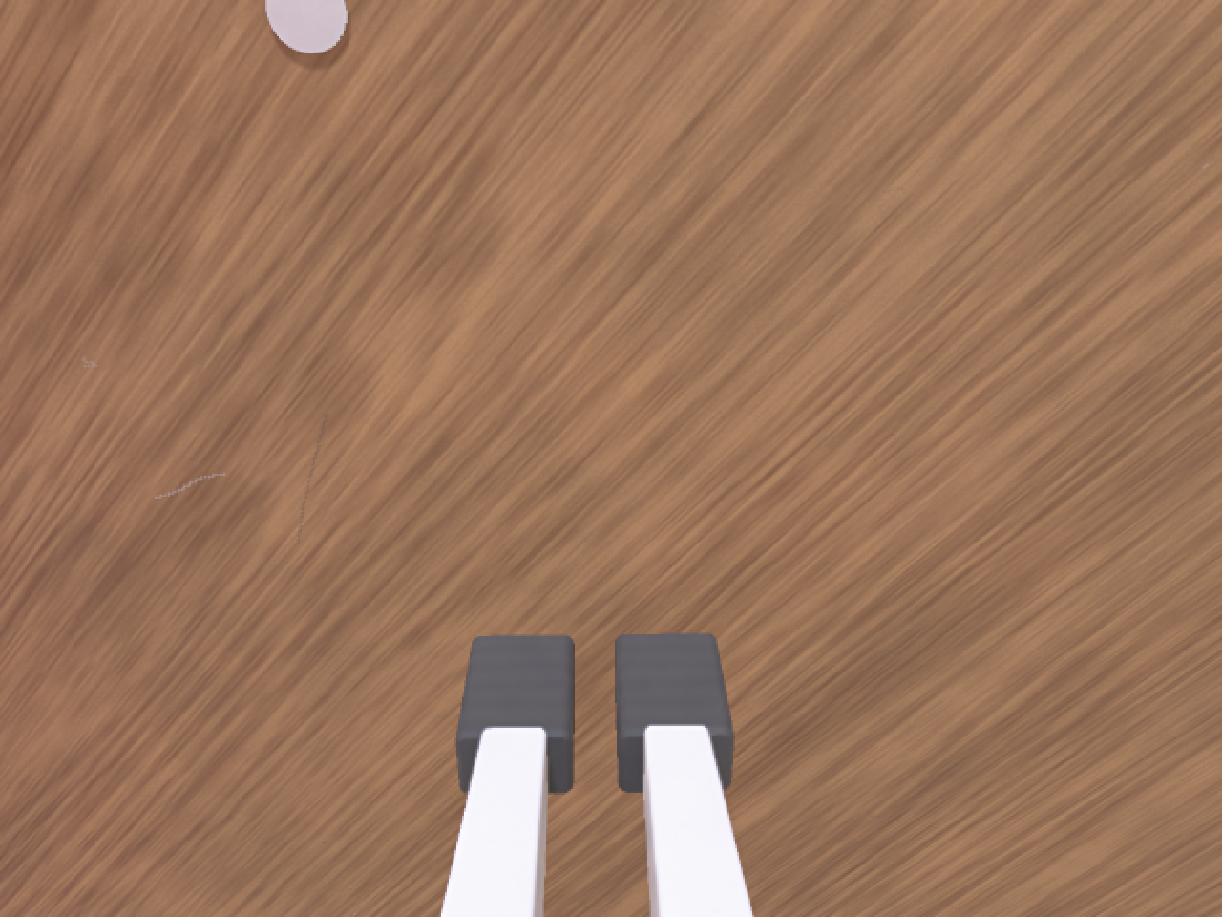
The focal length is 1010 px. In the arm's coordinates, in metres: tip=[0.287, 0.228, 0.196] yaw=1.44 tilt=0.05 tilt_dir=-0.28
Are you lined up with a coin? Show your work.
Coin: at (308, 23)
Where the gripper would land: (596, 206)
Offset right in the picture ≈ -0.070 m
Offset up in the picture ≈ 0.045 m
Picture right, in the arm's axes = (cos(yaw), sin(yaw)) = (cos(1.44), sin(1.44)) = (0.130, 0.991)
Picture up, in the arm's axes = (-sin(yaw), cos(yaw)) = (-0.991, 0.130)
Move = offset right · picture right + offset up · picture up = -0.070 · (0.130, 0.991) + 0.045 · (-0.991, 0.130) = (-0.054, -0.064) m
Goal = tip + move = (0.287, 0.228) + (-0.054, -0.064) = (0.233, 0.164) m
Length of the move = √((-0.054)² + (-0.064)²) = 0.084 m
Lined up (within 0.02 m)? 0.084 ≥ 0.02, so no
